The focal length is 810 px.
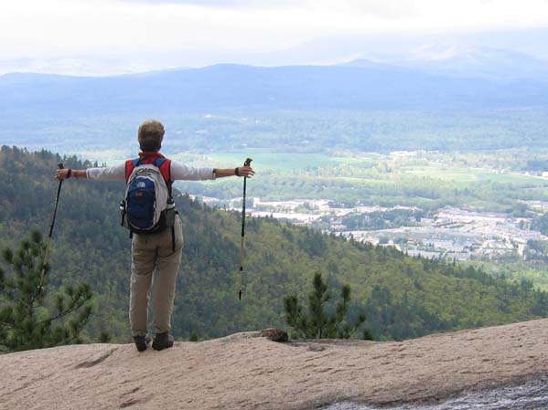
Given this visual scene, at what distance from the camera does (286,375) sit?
7066mm

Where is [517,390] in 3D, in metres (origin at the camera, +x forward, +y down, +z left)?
(5.81, 1.34, -1.75)

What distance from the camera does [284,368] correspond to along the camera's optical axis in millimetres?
7340

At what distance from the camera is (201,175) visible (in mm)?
7992

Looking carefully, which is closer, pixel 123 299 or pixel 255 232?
pixel 123 299

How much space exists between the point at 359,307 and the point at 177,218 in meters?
48.3

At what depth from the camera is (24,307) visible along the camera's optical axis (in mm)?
16731

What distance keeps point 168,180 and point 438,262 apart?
2760 inches

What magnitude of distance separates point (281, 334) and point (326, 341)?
68 centimetres

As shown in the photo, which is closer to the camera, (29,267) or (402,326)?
(29,267)

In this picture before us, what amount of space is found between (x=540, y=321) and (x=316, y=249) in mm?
62633

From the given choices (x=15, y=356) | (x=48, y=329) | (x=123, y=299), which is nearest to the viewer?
(x=15, y=356)

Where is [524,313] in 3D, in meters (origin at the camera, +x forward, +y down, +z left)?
(60.85, 8.22, -18.92)

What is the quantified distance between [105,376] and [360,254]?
65.1 meters

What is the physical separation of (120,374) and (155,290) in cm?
94

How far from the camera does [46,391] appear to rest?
810 cm

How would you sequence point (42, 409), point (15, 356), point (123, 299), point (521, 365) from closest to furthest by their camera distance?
1. point (521, 365)
2. point (42, 409)
3. point (15, 356)
4. point (123, 299)

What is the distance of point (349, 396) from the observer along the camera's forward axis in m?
6.18

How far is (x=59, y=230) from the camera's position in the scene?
6168 cm

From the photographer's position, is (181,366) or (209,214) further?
(209,214)

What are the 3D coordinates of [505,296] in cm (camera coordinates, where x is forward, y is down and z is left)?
(6457, 733, -1854)

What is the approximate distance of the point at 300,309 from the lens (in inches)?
614

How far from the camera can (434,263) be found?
7345 cm
